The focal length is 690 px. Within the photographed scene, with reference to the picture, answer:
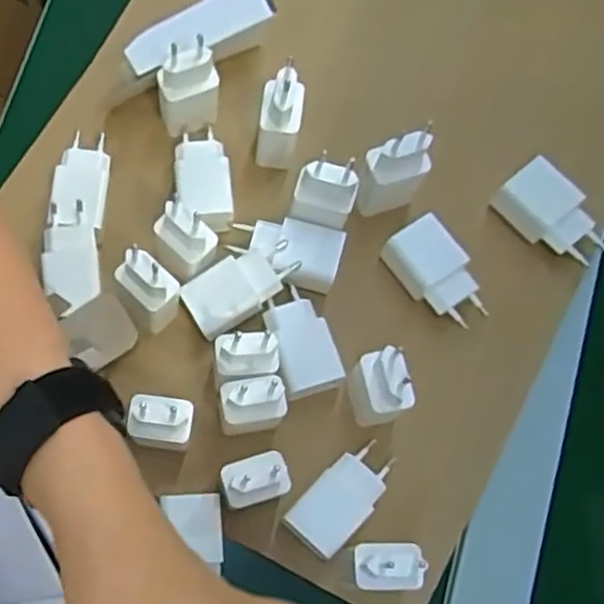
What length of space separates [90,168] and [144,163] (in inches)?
1.72

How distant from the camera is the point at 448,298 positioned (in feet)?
1.657

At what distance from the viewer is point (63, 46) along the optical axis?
1.874 ft

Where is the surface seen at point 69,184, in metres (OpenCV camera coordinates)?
(-0.164, -0.081, 0.482)

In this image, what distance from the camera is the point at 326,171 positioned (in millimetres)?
479

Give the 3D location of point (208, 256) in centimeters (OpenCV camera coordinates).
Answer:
(-6.6, -2.9, 47.7)

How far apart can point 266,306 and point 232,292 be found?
27 mm

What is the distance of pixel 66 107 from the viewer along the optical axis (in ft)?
1.780

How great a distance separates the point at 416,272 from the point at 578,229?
0.385 feet

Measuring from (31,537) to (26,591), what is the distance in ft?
0.108

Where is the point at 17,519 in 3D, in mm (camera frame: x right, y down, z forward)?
(-171, 129, 377)

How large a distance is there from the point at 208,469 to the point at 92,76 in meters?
0.316

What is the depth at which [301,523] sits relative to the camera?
0.426 meters

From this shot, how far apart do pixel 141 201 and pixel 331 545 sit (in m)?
0.272

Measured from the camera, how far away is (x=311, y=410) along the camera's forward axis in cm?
47.3

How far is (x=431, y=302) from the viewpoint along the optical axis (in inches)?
19.85

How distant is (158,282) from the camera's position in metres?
0.429

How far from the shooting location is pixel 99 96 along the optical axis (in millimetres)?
546
